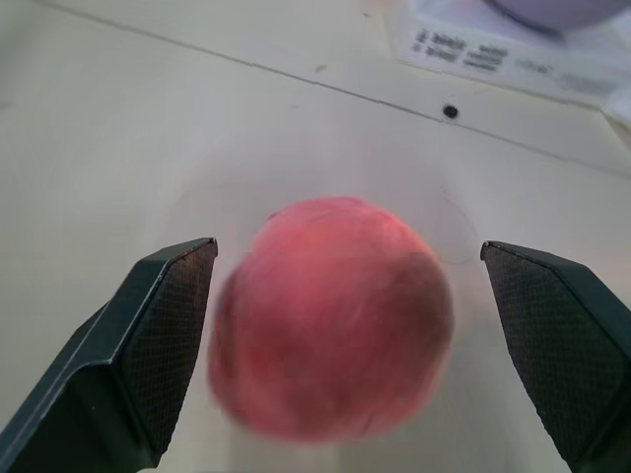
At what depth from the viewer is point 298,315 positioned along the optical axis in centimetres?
8.6

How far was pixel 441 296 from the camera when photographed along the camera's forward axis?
0.325 ft

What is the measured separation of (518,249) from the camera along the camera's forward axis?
8.9cm

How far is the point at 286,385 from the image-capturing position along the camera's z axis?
0.083 metres

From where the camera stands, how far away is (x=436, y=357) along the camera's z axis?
9.5 cm

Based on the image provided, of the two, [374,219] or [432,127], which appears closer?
[374,219]

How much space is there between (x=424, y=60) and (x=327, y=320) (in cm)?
20.7

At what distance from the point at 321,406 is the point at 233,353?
0.023 meters

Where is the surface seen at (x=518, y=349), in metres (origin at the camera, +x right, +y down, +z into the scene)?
(0.046, 0.025, 0.086)

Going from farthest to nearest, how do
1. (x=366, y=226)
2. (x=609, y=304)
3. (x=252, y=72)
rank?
(x=252, y=72) > (x=366, y=226) > (x=609, y=304)

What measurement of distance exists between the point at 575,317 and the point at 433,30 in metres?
0.202

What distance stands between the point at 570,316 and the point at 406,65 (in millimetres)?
207

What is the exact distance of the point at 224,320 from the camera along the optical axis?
9.3 centimetres

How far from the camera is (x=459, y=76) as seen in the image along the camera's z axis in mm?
241

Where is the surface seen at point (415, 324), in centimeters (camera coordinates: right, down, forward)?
(2.5, 2.1, 9.2)

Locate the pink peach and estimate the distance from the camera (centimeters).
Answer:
(335, 314), 8.0 centimeters

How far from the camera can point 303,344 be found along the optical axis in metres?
0.084
